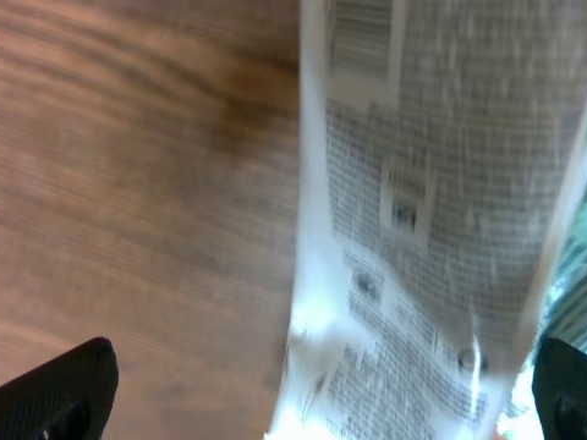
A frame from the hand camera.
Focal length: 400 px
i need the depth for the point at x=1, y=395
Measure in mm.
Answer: 70 mm.
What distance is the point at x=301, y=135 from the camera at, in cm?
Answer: 10.6 cm.
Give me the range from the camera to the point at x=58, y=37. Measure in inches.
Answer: 4.6 in.
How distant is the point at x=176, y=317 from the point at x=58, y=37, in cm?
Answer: 10.9 cm.
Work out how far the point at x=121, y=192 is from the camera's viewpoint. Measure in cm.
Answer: 14.1 cm.
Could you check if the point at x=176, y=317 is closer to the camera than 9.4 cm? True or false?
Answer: False.
